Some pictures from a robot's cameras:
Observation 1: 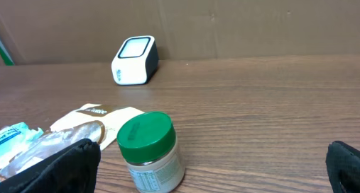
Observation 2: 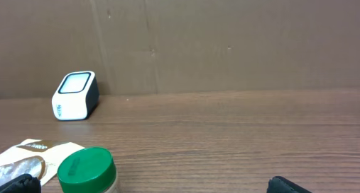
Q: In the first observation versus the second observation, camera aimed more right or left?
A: Left
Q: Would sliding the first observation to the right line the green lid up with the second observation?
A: No
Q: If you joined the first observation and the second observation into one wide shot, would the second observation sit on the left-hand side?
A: No
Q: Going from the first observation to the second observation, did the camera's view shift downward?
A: No
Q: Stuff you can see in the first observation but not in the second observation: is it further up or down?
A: Down
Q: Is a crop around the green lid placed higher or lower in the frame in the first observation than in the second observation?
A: Higher
